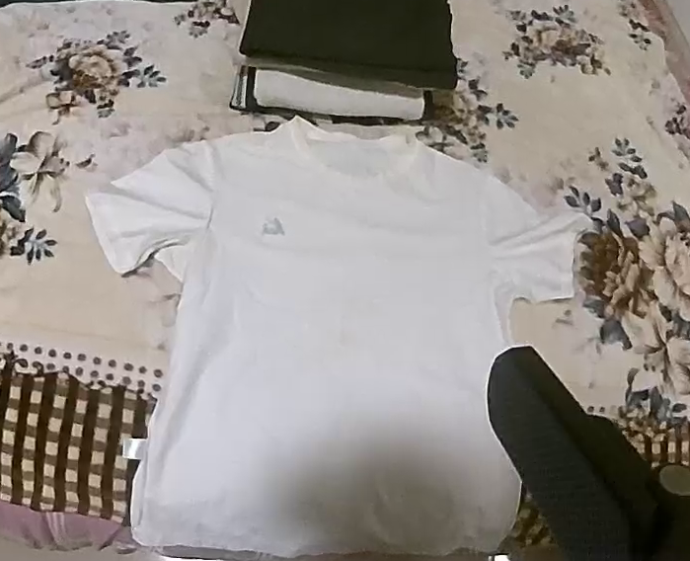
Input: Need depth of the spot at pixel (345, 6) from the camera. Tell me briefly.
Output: In camera coordinates, the spot at pixel (345, 6) has a depth of 83.7 centimeters.
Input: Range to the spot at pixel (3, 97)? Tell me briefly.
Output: The estimated depth of the spot at pixel (3, 97) from the camera is 84.2 centimeters.
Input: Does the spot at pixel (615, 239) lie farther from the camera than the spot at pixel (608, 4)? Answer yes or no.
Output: No
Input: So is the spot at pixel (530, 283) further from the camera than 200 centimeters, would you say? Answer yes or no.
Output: No
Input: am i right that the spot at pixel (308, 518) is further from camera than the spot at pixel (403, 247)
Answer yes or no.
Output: No
